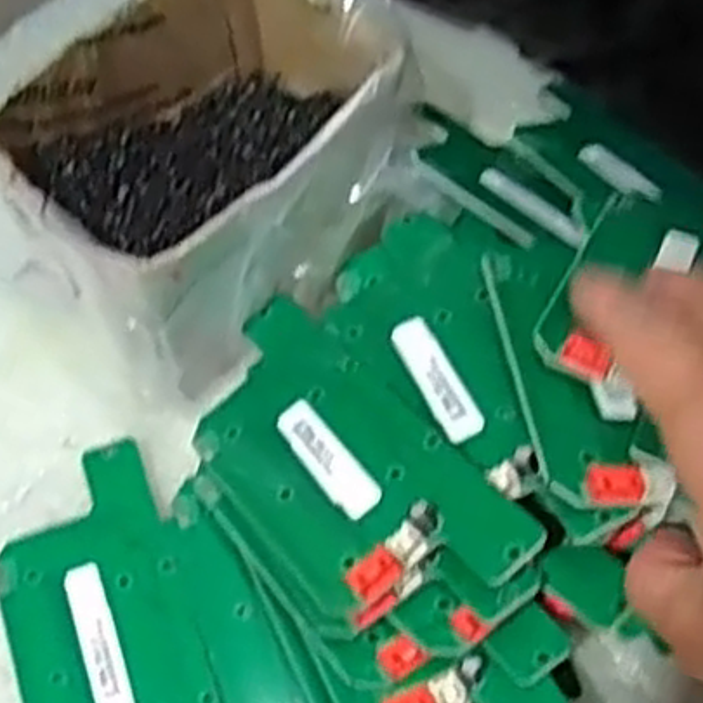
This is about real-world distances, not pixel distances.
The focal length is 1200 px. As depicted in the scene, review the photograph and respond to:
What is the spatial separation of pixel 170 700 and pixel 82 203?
155 mm

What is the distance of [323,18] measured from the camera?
0.406 m

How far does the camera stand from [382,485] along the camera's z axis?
32.9 centimetres

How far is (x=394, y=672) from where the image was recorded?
315 mm

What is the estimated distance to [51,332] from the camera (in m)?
0.422

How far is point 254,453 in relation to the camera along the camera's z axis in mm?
359

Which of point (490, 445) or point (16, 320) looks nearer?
point (490, 445)

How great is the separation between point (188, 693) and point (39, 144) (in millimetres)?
182

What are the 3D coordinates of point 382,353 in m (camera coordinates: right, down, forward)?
(0.009, 0.001, 0.368)

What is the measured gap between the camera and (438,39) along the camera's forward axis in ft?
1.593

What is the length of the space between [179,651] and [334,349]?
103 mm

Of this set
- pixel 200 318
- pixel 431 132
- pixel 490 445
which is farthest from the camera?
pixel 431 132

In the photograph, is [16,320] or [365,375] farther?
[16,320]

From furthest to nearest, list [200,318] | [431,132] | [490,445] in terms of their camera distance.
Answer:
[431,132] → [200,318] → [490,445]

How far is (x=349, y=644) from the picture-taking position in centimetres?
32.2

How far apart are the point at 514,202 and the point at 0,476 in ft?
0.623

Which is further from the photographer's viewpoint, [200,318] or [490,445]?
[200,318]

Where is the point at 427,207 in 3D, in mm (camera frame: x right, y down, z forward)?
(25, -47, 395)

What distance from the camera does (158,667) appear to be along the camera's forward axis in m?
0.352

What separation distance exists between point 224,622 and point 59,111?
173 mm

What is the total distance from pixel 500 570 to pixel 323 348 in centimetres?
10.7

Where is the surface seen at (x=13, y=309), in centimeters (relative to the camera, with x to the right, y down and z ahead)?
(-12.1, -1.5, 42.7)

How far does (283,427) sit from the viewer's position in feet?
1.171
